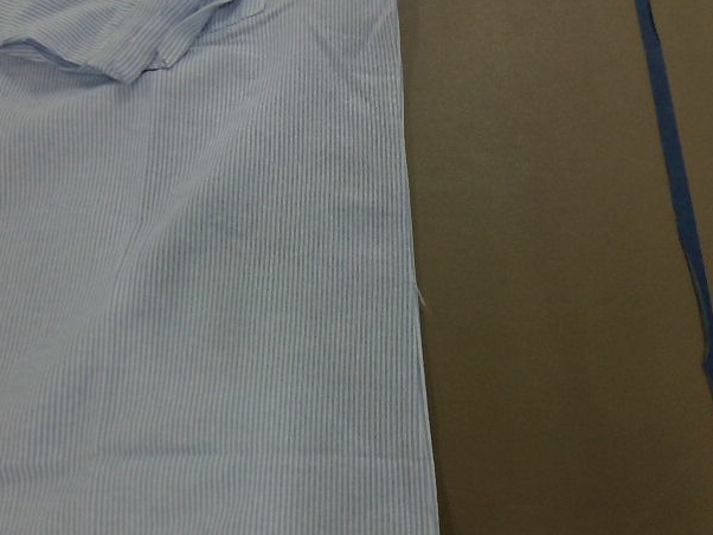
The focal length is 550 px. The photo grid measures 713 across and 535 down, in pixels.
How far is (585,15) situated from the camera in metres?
0.316

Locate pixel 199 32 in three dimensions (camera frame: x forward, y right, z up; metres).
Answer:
(0.330, -0.094, 0.141)

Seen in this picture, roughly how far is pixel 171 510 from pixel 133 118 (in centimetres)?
21.0

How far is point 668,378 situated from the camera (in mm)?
257

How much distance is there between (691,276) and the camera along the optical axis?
27.0 centimetres

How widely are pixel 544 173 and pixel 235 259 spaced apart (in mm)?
170

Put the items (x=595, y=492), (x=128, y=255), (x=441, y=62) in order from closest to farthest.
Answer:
(x=595, y=492), (x=128, y=255), (x=441, y=62)

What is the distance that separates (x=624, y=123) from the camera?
0.295 m

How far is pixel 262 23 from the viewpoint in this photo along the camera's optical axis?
1.077 ft

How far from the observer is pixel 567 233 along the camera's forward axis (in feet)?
0.919

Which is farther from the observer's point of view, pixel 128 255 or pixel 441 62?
pixel 441 62

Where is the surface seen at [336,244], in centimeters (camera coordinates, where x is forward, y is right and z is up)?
(28.4, -1.0, 1.2)

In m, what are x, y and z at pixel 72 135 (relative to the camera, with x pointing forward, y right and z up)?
(0.312, -0.161, 0.075)

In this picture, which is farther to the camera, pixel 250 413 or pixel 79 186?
pixel 79 186

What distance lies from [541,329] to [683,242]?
8.7 cm

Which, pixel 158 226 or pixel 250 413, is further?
pixel 158 226

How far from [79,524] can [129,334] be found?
8.9 cm

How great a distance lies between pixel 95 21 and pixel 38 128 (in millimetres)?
76

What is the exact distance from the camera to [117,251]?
289 mm

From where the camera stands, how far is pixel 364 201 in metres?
0.290

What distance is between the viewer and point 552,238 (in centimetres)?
28.0

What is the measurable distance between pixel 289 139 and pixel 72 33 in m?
0.152

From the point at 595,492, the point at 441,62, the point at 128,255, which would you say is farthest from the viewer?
the point at 441,62
